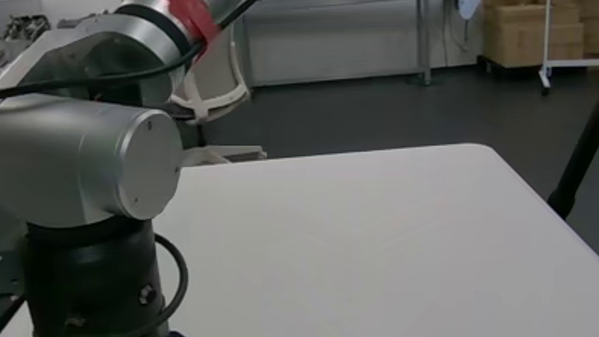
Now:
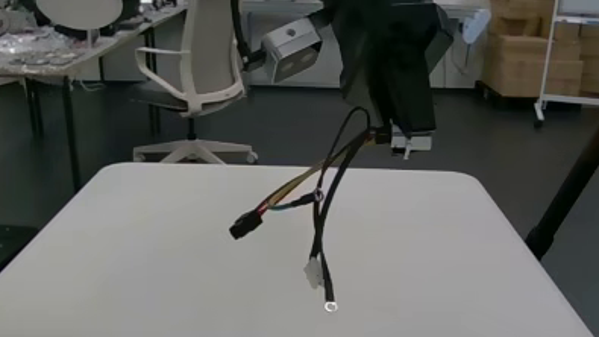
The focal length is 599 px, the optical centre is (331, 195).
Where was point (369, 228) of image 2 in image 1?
[389, 208]
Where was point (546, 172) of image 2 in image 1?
[559, 138]
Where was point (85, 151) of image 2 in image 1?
hidden
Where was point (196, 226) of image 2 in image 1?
[218, 226]
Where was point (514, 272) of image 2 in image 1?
[539, 235]
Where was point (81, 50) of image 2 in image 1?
hidden
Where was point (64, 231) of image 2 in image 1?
hidden
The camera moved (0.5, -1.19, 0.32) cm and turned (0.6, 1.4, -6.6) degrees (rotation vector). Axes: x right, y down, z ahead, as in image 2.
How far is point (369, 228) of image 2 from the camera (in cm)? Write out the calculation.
Match in image 1: (389, 208)
Lens distortion: small
Without the rotation = (389, 208) rotated by (-0.6, -1.4, 6.6) degrees = (372, 220)
Parallax in y = 220 - 228 = -8 px, too small to triangulate
Depth by eye: about 93.2 cm
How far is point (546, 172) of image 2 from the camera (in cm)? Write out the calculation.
Match in image 1: (559, 138)
Lens distortion: small
Without the rotation = (559, 138) rotated by (-0.6, -1.4, 6.6) degrees = (547, 170)
Parallax in y = 170 - 172 = -2 px, too small to triangulate
Depth by eye: about 365.2 cm
